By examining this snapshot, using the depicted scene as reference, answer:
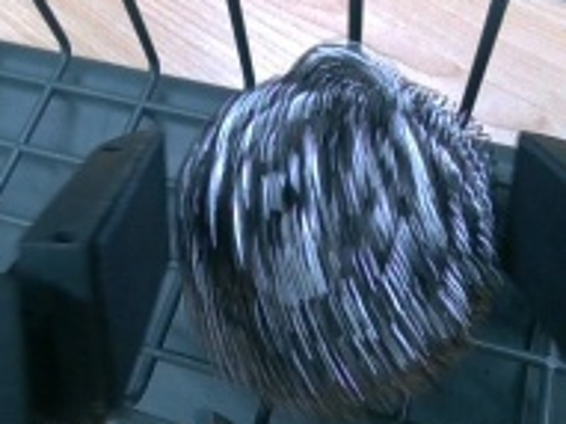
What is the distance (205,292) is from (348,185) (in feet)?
0.088

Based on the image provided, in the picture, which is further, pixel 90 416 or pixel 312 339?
pixel 312 339

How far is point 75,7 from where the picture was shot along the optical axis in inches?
9.65

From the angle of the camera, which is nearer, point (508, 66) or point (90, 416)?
point (90, 416)

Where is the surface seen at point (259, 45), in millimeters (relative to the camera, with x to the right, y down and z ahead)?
(-9, -60, 231)

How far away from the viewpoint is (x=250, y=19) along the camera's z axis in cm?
23.6

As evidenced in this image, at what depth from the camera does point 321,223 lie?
8.8 centimetres

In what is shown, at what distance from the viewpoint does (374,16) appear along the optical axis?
0.761ft

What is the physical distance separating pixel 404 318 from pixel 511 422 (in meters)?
0.069

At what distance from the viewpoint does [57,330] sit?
0.071 m

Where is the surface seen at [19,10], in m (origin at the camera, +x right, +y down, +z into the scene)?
(-0.104, -0.079, 0.247)

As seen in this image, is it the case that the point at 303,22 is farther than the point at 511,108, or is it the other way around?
the point at 303,22

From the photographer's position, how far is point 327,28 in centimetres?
23.1

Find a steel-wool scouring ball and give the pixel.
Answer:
(339, 247)

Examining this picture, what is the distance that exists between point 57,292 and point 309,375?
0.136 feet

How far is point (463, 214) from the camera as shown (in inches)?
3.60

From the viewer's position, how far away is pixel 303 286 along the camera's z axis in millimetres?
95

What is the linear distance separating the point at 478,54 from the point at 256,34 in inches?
4.76
